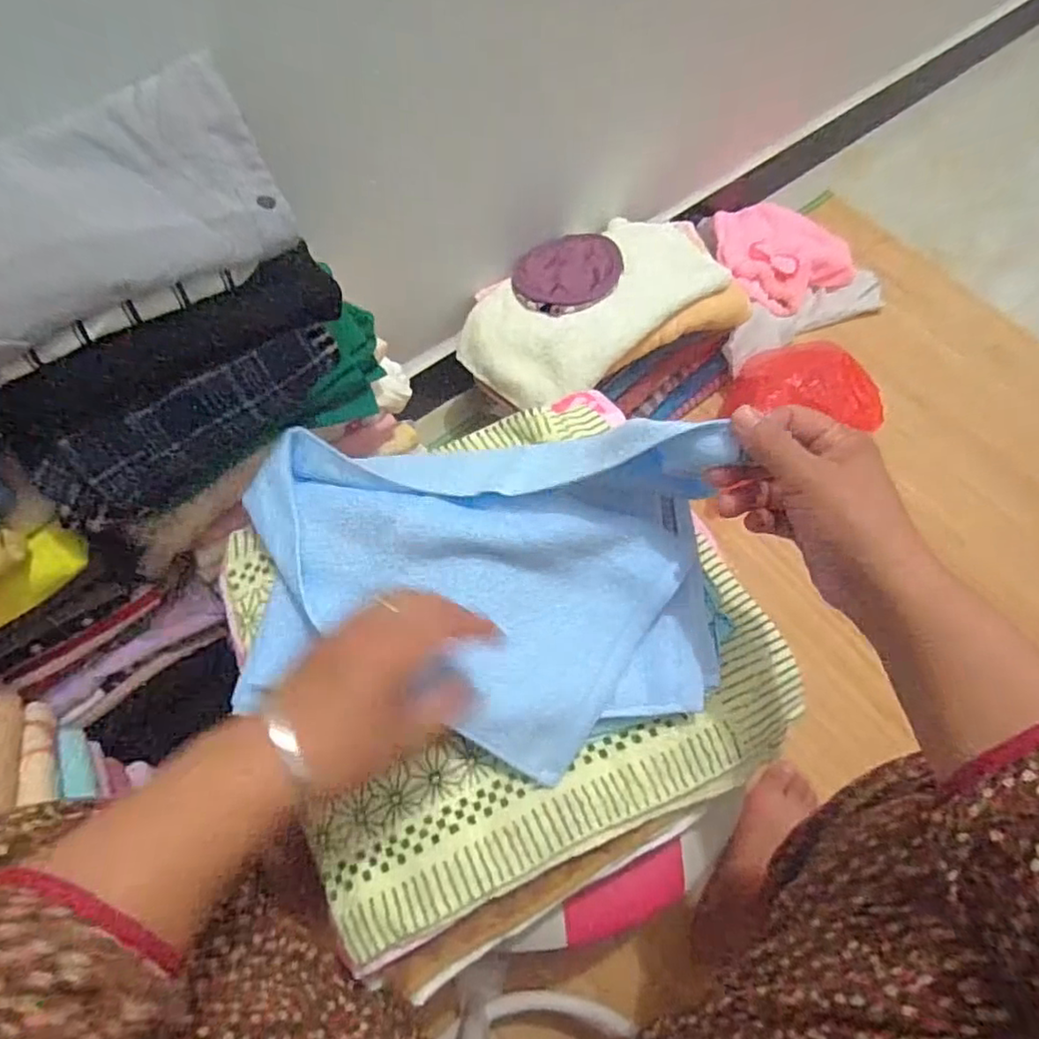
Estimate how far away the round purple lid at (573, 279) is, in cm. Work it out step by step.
Endpoints: (512, 291), (622, 257)
Real size ≈ 14.6 cm
Apparent size = sqrt((622 - 512)^2 + (291 - 257)^2) = 115 px
Focal length ≈ 620 px
Depth = focal length * real size / apparent size = 620 * 14.6 / 115 = 78.7 cm
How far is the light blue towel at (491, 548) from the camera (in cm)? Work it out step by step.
Endpoints: (240, 671), (718, 668)
Real size ≈ 31.3 cm
Apparent size = sqrt((718 - 240)^2 + (671 - 668)^2) = 478 px
Depth = focal length * real size / apparent size = 620 * 31.3 / 478 = 40.6 cm
